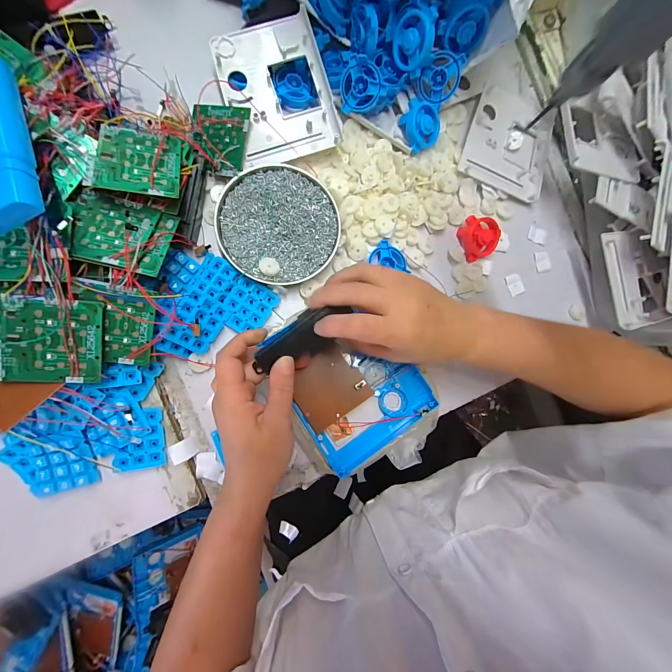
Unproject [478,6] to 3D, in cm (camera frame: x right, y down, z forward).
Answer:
(15.1, -34.8, 31.4)

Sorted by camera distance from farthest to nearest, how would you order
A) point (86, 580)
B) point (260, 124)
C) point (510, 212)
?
point (86, 580) > point (510, 212) > point (260, 124)

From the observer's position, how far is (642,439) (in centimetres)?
25.3

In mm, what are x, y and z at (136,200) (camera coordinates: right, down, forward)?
(-191, -130, 288)

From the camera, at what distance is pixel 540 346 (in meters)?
0.27

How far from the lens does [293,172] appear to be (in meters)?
0.34

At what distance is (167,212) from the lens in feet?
0.98

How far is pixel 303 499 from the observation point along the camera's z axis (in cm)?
40.8

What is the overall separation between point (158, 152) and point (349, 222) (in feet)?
0.67

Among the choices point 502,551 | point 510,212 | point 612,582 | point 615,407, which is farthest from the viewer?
point 510,212

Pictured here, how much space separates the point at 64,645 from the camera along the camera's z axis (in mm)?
505

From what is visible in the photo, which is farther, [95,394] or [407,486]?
[407,486]

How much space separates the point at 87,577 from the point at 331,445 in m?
0.62

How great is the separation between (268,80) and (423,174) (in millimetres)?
208

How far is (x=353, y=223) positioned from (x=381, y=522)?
333 millimetres

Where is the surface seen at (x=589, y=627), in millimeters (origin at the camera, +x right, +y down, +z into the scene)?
(153, 175, 179)

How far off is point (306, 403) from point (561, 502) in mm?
247

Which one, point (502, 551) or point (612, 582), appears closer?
point (612, 582)

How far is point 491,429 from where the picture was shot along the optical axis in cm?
105.3

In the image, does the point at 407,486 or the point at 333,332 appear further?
the point at 407,486

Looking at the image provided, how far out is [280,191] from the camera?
0.34 metres

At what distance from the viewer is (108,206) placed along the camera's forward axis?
0.919ft

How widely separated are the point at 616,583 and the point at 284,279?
36.7 centimetres
